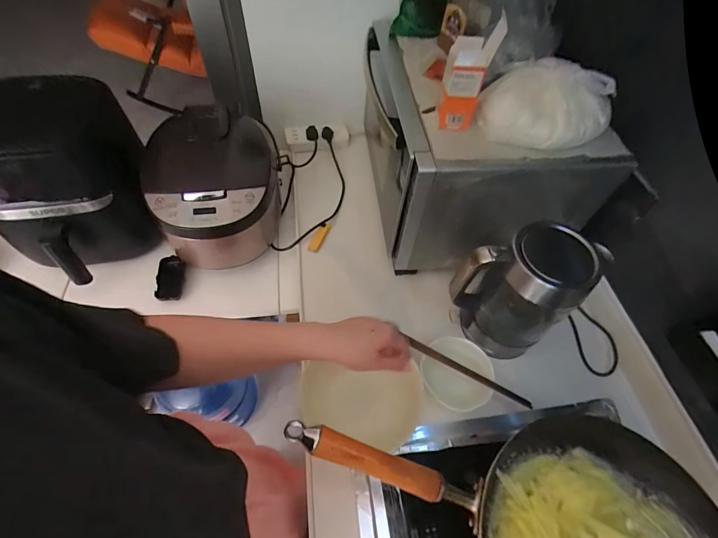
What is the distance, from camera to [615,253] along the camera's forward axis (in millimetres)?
635

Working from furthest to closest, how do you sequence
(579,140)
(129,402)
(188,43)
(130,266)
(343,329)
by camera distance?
(188,43)
(130,266)
(579,140)
(343,329)
(129,402)

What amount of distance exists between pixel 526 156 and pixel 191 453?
56.7cm

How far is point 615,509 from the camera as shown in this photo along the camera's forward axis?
44.7 cm

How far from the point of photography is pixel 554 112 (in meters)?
0.510

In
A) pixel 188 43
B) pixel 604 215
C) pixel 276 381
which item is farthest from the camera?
pixel 188 43

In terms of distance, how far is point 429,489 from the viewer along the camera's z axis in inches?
15.34

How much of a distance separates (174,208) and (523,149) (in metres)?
0.594

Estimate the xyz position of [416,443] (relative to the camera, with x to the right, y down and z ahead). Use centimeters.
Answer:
(9.3, 28.1, 57.2)

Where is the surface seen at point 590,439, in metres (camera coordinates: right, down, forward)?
(0.312, 0.229, 0.478)

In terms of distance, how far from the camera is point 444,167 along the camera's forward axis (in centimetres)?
51.9

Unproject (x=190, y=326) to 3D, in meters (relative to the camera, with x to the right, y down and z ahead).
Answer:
(-0.193, 0.066, 0.406)

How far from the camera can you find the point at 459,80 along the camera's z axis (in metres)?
0.497

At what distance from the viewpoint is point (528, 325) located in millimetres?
559

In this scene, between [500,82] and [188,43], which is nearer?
[500,82]

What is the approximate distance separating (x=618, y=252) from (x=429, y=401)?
42.9 centimetres

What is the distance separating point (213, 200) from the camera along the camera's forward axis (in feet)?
2.108

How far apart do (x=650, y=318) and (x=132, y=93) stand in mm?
2538

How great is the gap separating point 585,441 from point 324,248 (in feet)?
1.859

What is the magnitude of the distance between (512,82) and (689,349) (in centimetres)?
53.2

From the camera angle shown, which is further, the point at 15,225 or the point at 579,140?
the point at 15,225

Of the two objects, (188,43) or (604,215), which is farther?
(188,43)

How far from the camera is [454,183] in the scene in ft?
1.775
